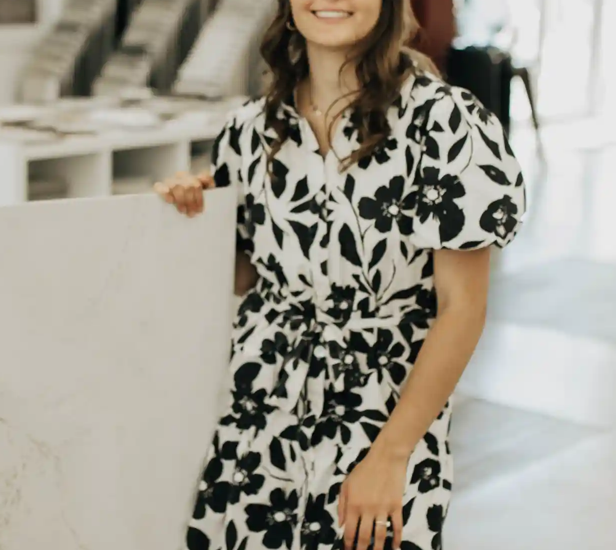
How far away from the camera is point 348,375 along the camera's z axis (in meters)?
1.85

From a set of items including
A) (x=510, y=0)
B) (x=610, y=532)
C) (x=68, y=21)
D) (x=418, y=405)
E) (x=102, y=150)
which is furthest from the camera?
(x=510, y=0)

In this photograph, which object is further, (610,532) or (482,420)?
(482,420)

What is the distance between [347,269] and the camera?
1.84m

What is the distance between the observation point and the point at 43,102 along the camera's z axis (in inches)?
269

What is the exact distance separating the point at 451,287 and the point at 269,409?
313 mm

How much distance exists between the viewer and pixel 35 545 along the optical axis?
1.81 meters

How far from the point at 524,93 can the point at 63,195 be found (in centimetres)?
736

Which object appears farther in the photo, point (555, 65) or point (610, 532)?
point (555, 65)

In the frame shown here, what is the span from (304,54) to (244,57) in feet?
19.7

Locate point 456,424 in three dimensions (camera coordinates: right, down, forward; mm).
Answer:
(471, 474, 4384)

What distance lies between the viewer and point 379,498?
1818mm

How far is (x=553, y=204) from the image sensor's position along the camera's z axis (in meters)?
8.38

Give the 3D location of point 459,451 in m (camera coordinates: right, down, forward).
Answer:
(0.45, 0.53, 4.15)

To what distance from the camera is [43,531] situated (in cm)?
182

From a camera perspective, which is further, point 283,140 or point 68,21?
point 68,21

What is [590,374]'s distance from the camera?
4973mm

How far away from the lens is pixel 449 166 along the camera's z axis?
1782 millimetres

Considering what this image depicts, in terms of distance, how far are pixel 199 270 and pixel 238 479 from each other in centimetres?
30

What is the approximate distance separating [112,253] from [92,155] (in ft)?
11.6

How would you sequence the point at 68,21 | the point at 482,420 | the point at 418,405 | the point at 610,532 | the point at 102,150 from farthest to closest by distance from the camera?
1. the point at 68,21
2. the point at 102,150
3. the point at 482,420
4. the point at 610,532
5. the point at 418,405

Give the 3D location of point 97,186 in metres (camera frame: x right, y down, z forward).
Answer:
(-0.82, -0.35, 5.31)

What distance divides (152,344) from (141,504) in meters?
0.23
